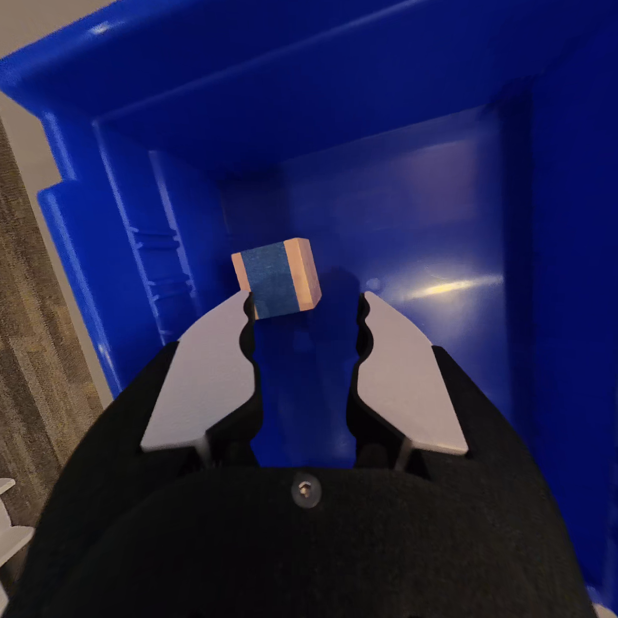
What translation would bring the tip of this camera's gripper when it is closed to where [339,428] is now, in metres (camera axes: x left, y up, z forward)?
(-0.025, -0.101, 0.057)

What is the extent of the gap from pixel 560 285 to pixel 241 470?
17.4 centimetres

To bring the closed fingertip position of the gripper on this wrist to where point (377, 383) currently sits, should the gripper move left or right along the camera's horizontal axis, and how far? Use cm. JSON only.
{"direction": "right", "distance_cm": 2.1}

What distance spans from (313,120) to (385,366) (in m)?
0.120

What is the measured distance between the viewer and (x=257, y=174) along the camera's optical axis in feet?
0.548

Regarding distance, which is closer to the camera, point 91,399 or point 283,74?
point 283,74

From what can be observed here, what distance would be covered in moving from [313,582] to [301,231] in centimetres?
16.1

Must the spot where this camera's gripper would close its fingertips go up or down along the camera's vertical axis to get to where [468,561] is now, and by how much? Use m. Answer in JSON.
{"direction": "down", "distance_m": 0.048}

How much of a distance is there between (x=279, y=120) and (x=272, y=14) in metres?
0.048

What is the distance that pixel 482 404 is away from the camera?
72 mm

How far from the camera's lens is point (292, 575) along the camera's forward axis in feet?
0.130

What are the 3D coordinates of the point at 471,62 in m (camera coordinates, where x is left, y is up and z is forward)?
(-0.066, 0.100, 0.105)

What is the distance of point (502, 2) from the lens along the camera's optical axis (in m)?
0.082

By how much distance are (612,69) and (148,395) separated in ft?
0.644

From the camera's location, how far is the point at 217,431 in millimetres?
64

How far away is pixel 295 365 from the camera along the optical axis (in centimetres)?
19.5

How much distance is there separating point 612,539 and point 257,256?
230 mm

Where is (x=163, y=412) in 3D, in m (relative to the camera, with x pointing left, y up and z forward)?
(0.038, -0.027, 0.067)

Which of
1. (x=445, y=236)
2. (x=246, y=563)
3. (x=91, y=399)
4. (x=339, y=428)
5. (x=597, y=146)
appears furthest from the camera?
(x=91, y=399)

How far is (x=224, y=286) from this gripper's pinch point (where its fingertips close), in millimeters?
58

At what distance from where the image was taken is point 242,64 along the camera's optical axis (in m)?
0.087

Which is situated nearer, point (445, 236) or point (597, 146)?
point (597, 146)

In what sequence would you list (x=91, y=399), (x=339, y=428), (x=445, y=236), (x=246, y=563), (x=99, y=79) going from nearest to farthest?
(x=246, y=563) → (x=99, y=79) → (x=445, y=236) → (x=339, y=428) → (x=91, y=399)

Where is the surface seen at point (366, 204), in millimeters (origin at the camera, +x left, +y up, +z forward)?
(-36, 65, 160)

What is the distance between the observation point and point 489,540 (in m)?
0.044

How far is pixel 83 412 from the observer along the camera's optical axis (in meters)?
1.258

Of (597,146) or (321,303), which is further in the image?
(321,303)
